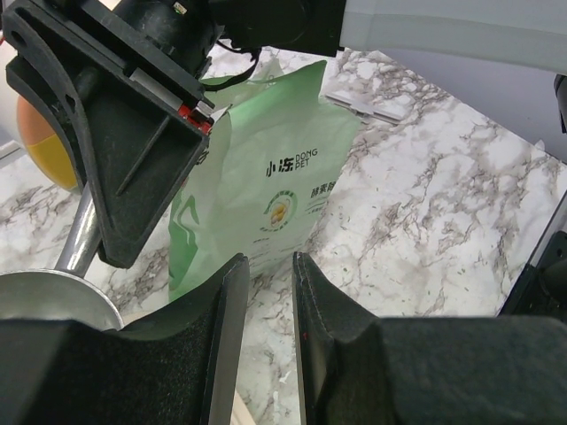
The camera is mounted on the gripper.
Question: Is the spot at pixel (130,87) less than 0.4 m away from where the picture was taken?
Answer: Yes

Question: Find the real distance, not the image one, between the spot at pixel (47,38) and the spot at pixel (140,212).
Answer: 0.089 m

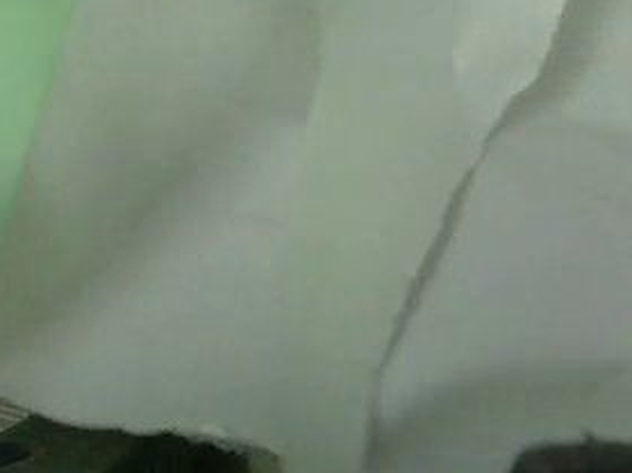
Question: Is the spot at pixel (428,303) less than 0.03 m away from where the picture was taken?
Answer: No

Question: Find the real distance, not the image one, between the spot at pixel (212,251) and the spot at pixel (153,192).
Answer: 0.008 m

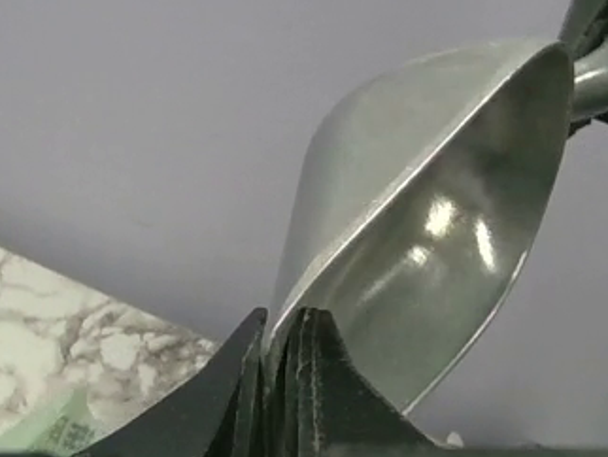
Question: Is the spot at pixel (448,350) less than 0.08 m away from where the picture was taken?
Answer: No

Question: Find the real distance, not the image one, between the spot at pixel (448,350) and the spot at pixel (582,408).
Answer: 0.662 m

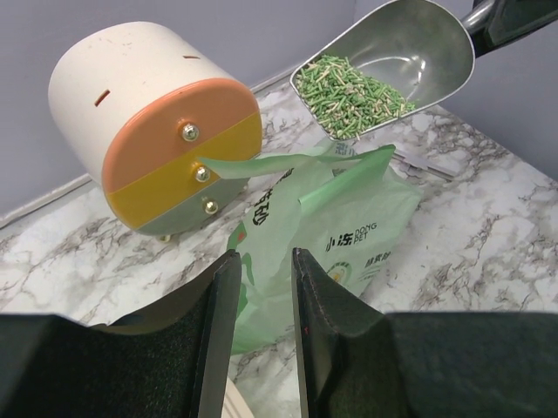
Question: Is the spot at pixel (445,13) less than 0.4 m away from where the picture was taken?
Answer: Yes

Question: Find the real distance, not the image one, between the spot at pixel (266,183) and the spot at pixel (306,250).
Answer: 0.477 m

